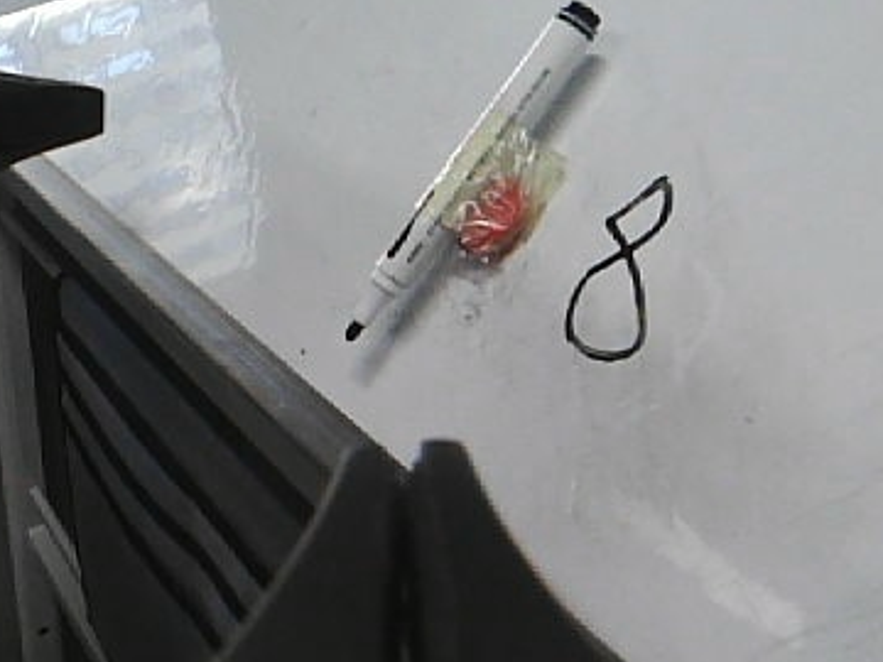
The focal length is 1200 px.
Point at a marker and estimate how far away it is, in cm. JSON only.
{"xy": [538, 77], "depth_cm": 41.6}
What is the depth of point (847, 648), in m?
0.27
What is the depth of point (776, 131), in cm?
35.1
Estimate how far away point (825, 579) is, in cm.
28.1
